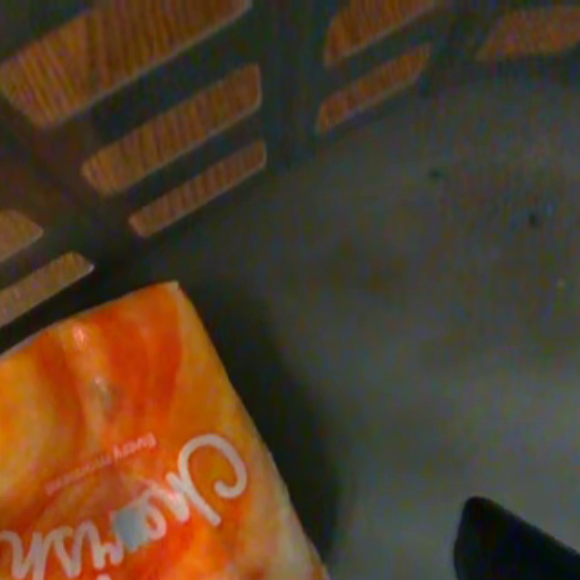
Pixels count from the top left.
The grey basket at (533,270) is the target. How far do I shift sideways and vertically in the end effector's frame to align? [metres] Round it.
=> right 0.07 metres / up 0.03 metres
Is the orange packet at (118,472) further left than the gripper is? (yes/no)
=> yes
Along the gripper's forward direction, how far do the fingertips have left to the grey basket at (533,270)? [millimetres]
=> approx. 39 millimetres
